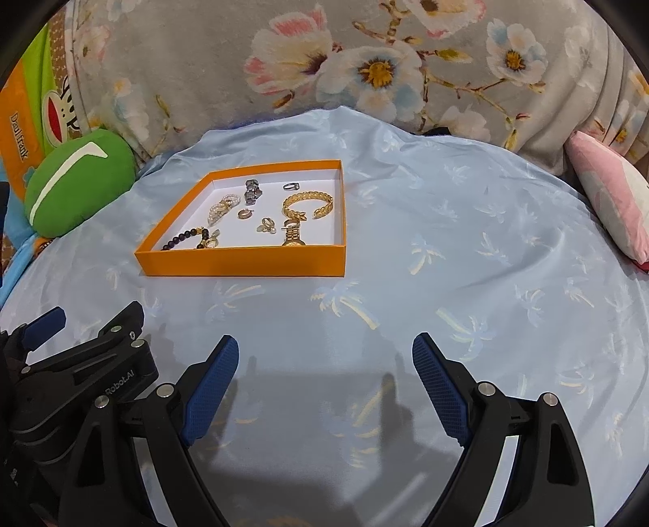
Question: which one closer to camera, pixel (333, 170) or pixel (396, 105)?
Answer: pixel (333, 170)

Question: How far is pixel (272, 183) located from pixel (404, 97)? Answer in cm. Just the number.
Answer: 32.9

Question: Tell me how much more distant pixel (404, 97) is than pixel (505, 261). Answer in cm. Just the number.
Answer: 18.7

